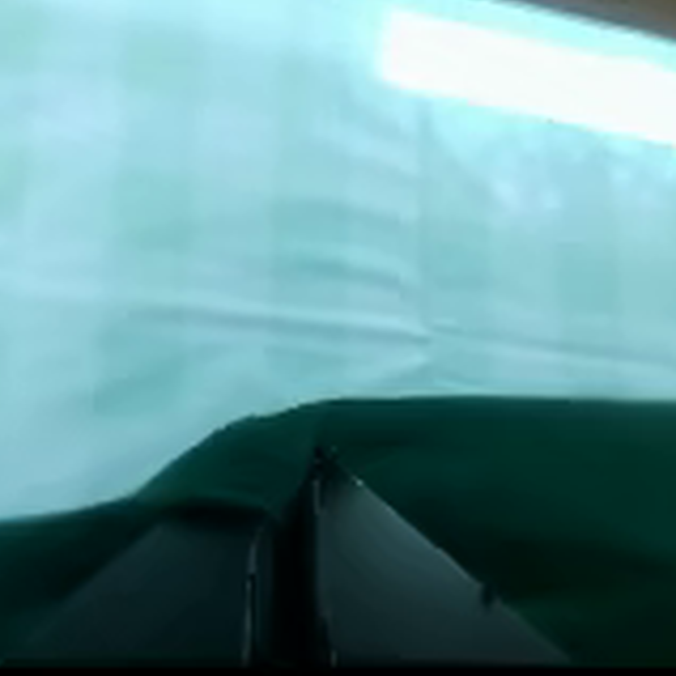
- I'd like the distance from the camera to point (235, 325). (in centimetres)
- 47 cm.
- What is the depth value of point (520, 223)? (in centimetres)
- 53 cm.
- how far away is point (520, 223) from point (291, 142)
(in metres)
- 0.13 m.
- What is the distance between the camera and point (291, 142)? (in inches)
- 20 in.
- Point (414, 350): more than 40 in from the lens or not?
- No.
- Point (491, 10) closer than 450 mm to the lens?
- No.
